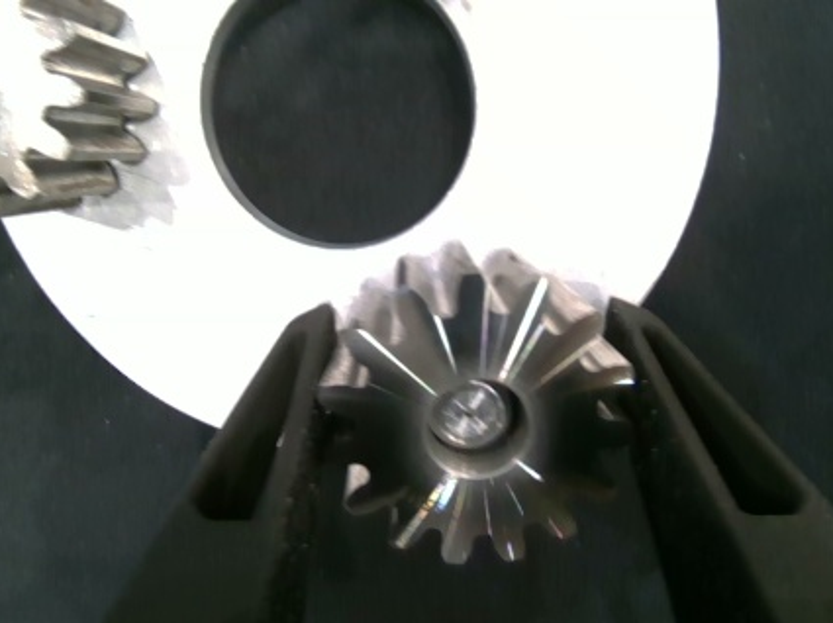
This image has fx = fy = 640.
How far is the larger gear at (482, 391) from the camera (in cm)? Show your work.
Actual size ≈ 4.9 cm
Opposite edges: (396, 546), (548, 276)
Size in the image = √((548 − 396)² + (546 − 276)²) = 310 px
Distance = focal length × actual size / size in the image = 640 × 4.9 / 310 = 10.1 cm
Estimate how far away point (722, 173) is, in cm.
12.2
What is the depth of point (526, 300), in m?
0.093
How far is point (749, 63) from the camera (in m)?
0.116
